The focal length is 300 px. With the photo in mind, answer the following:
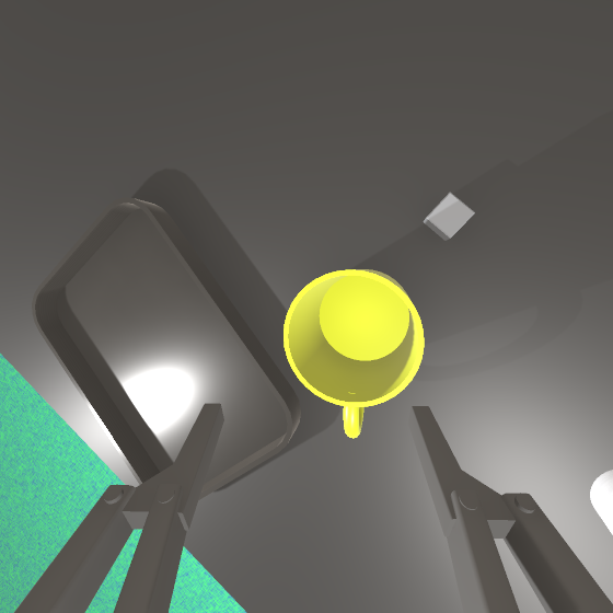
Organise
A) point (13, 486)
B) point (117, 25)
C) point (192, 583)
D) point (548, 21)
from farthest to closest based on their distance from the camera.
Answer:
point (13, 486), point (192, 583), point (117, 25), point (548, 21)

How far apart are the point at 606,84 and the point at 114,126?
0.399 m

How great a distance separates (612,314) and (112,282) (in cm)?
43.2

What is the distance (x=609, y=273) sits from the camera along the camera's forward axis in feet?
0.683

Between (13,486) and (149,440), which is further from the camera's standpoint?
(13,486)

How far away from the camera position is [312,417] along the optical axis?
0.281 m

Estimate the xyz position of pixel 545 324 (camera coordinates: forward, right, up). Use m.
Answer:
(0.222, 0.175, -0.013)

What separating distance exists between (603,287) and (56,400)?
0.547 meters

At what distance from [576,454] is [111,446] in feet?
1.475

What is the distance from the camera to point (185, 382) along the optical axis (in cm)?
31.0

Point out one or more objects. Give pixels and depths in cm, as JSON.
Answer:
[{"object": "mug", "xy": [354, 340], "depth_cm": 25.7}, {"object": "tray", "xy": [161, 347], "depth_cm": 31.3}, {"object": "block", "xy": [448, 217], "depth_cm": 21.0}]

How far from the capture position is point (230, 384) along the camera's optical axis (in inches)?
11.66

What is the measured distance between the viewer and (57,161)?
0.324 m

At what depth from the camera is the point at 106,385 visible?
1.114ft

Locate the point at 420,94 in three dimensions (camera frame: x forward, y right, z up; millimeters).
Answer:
(226, 85, 157)

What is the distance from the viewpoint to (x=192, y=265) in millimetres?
272

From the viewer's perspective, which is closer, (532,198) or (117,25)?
(532,198)

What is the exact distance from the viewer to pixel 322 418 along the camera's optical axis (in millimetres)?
278
